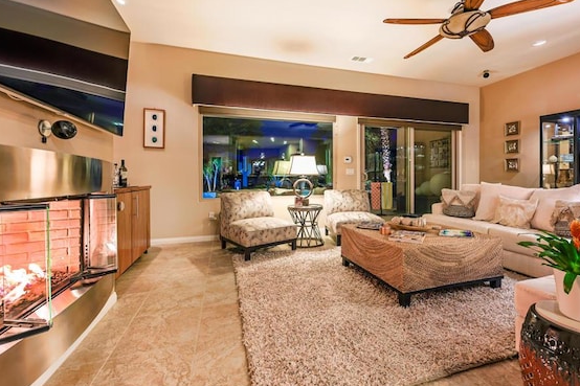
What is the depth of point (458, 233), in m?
2.48
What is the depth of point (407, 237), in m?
2.35
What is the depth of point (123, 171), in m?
3.42
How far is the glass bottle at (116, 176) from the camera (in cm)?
331.5
